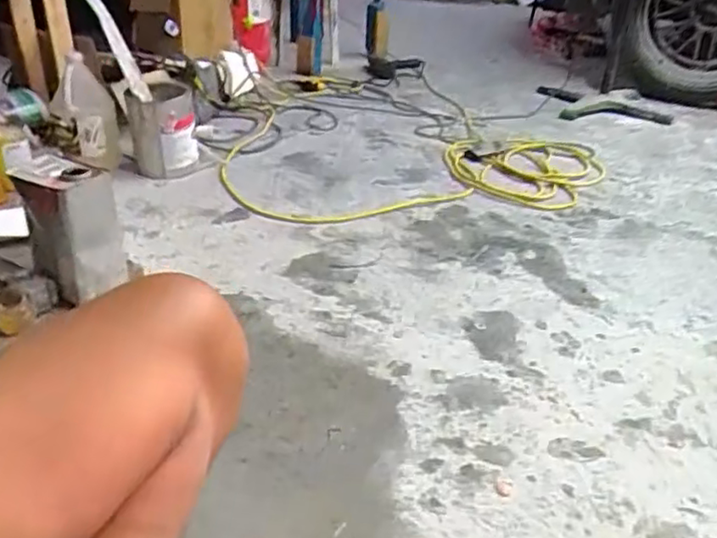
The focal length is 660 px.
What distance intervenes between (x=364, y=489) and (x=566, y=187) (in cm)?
116.0

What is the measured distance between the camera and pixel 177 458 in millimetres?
419

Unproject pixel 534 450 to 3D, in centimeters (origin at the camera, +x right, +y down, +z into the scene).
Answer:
(24.5, 25.1, 91.2)

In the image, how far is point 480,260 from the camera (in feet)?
4.495

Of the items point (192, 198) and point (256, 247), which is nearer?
point (256, 247)

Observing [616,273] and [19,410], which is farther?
[616,273]

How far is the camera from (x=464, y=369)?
3.465ft

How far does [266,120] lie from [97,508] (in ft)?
5.837

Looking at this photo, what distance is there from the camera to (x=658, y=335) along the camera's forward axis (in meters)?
1.164

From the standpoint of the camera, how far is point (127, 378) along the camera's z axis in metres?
0.409

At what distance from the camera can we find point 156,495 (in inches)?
16.11

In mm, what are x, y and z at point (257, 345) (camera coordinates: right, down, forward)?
(-164, 124, 1065)

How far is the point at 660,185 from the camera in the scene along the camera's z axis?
1.811 m

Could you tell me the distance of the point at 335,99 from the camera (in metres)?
2.394

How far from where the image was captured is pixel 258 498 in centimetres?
82.2

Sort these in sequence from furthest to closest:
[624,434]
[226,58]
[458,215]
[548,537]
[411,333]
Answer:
[226,58] > [458,215] > [411,333] > [624,434] > [548,537]

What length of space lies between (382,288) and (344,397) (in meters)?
0.319

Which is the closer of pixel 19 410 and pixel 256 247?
pixel 19 410

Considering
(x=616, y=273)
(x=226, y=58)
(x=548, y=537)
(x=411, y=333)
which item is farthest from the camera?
(x=226, y=58)

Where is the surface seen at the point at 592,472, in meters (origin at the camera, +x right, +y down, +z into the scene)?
(0.313, 0.271, 0.879)

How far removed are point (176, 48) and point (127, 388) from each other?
2.096 metres

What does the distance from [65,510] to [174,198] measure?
4.243 feet

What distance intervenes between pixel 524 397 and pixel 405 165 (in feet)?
3.274
